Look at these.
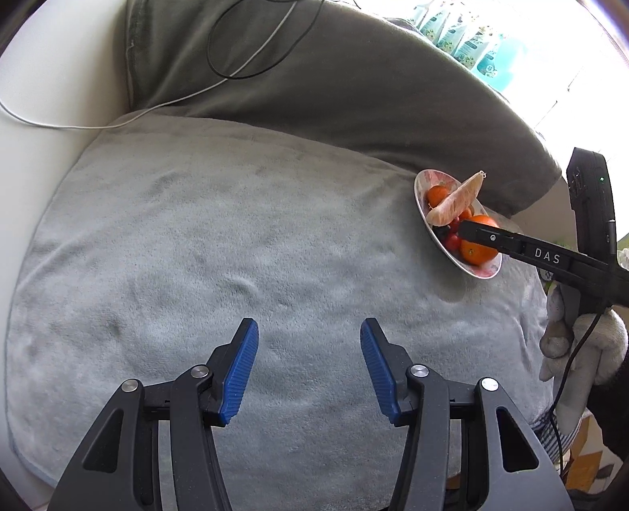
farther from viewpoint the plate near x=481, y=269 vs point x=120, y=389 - the plate near x=481, y=269
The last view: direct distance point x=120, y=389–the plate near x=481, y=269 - 36.0 cm
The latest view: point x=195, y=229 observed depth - 20.1 cm
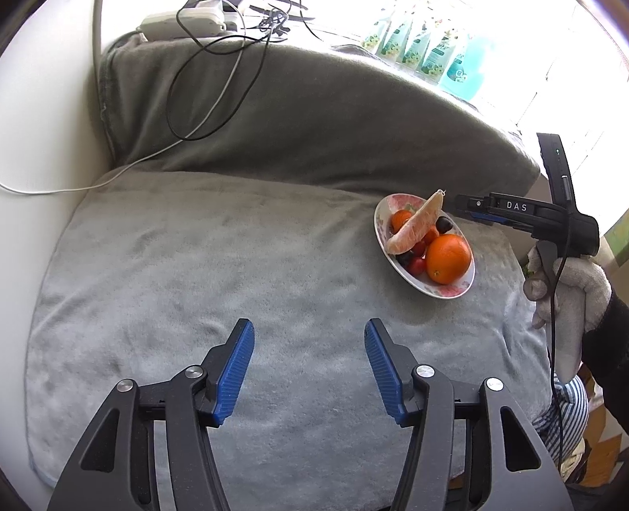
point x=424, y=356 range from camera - 25.0 cm
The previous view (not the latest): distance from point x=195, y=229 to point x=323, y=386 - 17.0 cm
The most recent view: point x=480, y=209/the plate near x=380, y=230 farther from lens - the plate near x=380, y=230
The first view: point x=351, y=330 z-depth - 20.3 cm
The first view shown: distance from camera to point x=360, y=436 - 15.6 cm
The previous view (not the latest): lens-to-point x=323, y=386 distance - 17.1 cm
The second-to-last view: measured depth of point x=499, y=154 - 32.3 cm
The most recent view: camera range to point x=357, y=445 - 17.9 cm
